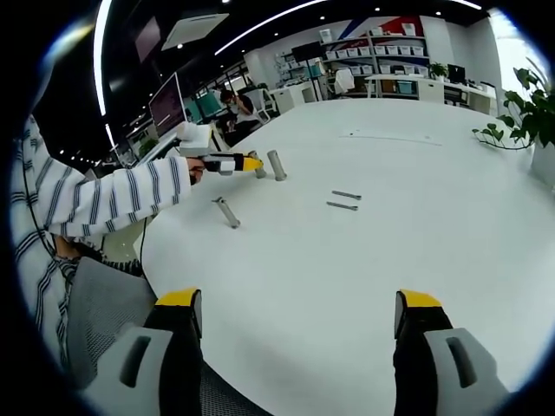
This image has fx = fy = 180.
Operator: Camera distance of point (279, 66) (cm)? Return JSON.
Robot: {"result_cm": 443}
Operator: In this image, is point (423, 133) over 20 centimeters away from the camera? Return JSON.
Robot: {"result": true}
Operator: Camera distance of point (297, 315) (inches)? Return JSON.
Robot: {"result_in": 7}
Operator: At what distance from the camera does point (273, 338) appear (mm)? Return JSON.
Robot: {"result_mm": 162}
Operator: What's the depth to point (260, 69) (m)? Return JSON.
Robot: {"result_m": 4.50}
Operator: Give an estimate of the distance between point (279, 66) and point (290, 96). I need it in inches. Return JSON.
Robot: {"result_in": 115}
